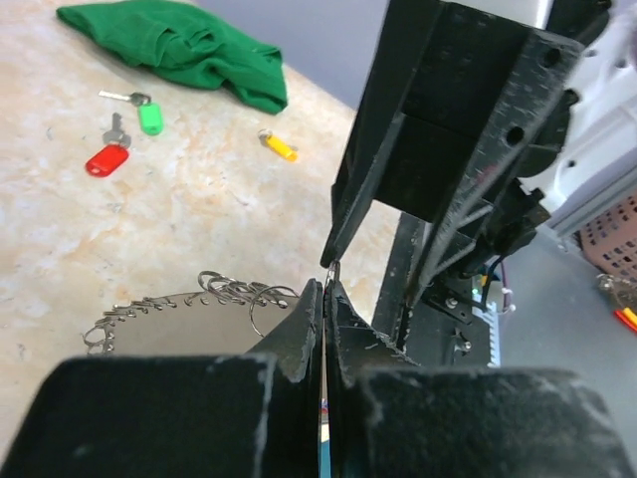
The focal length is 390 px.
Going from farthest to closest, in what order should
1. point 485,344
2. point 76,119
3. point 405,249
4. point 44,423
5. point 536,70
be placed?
point 405,249 → point 485,344 → point 76,119 → point 536,70 → point 44,423

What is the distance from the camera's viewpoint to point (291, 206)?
0.458 meters

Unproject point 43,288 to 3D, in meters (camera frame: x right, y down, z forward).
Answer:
(-0.201, 0.035, 0.276)

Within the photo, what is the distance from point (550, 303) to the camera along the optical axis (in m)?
0.604

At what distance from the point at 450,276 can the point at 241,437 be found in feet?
1.594

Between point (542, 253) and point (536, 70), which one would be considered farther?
point (542, 253)

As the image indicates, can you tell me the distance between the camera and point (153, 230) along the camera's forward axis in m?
0.349

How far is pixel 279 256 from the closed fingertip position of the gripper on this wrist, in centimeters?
25.7

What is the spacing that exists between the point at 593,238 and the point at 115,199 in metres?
0.842

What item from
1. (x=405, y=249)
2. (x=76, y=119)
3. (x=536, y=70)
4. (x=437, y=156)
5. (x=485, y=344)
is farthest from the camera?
(x=405, y=249)

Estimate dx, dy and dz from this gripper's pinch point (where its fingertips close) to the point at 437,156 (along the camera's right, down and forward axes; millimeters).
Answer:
(53, -59, 36)

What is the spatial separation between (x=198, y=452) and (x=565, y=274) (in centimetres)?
80.1

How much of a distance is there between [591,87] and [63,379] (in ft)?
1.290

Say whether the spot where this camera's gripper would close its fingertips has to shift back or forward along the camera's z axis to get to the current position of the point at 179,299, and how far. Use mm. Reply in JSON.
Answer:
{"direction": "forward", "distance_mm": 160}

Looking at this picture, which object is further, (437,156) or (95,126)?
(95,126)

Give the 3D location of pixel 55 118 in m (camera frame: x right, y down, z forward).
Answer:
(-0.260, -0.118, 0.372)

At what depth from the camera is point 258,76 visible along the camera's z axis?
1.682 feet

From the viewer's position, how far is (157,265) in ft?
1.081

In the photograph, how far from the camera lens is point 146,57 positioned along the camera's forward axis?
43.9 cm

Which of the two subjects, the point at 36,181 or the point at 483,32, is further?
the point at 36,181

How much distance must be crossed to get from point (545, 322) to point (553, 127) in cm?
35.2

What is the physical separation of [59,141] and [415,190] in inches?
13.30

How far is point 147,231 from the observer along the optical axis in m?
0.345

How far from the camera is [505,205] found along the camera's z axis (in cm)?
42.7

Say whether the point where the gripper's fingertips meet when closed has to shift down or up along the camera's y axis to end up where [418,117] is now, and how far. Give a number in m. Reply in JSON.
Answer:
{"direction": "up", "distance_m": 0.074}

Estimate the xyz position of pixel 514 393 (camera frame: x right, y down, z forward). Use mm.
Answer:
(16, 13, 32)

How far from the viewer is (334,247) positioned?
0.502 feet
